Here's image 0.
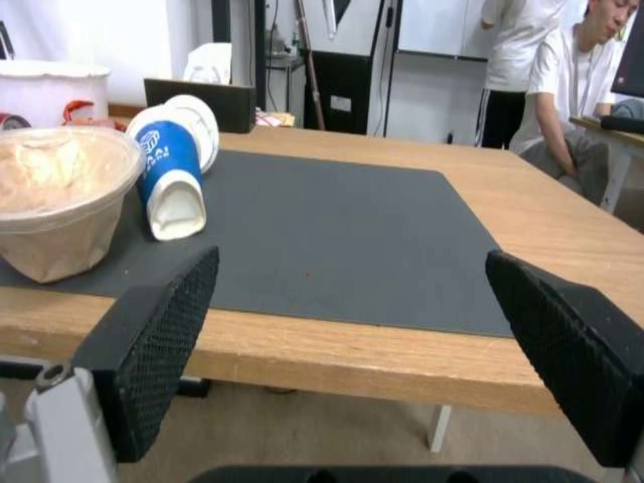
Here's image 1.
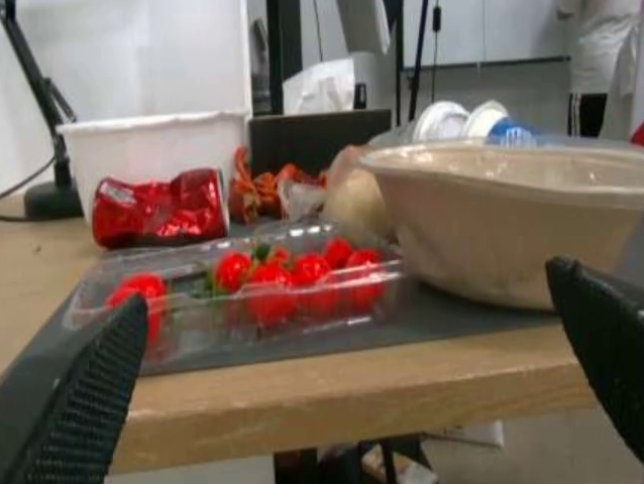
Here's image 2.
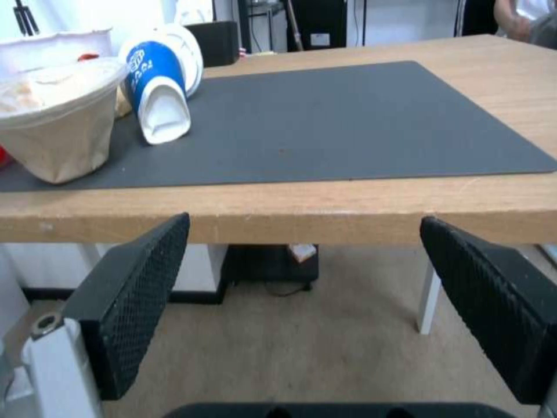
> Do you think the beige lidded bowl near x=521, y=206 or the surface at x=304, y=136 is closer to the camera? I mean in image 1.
The beige lidded bowl near x=521, y=206.
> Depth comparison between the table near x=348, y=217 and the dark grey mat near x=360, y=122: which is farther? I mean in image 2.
The dark grey mat.
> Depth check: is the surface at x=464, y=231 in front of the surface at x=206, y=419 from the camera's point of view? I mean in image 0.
Yep.
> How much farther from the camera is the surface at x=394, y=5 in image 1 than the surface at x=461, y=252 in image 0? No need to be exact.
103 cm.
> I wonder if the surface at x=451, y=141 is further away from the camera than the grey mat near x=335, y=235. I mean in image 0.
Yep.
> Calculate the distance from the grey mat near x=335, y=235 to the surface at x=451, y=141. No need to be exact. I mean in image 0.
287 cm.
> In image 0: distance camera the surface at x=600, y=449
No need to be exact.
7 cm.
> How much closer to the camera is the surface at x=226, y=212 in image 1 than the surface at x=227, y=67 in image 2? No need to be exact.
22 cm.
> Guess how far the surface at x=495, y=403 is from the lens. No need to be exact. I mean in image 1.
24 cm.
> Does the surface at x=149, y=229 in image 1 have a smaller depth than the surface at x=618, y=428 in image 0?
Nope.
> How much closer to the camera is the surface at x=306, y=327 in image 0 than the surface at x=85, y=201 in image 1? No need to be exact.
28 cm.
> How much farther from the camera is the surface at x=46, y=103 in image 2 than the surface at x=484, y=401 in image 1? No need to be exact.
10 cm.
